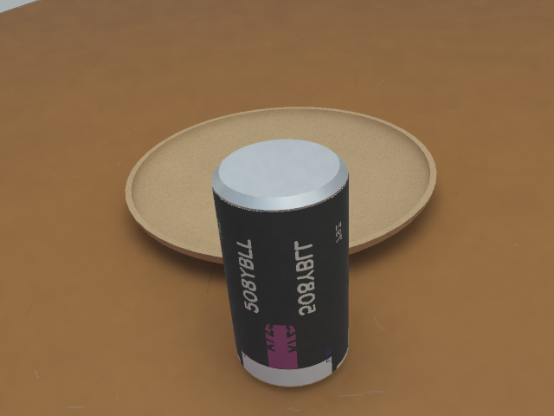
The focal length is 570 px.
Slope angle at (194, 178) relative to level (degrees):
0
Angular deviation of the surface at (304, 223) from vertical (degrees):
0
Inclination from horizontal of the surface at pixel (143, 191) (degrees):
36
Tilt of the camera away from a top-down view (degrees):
58
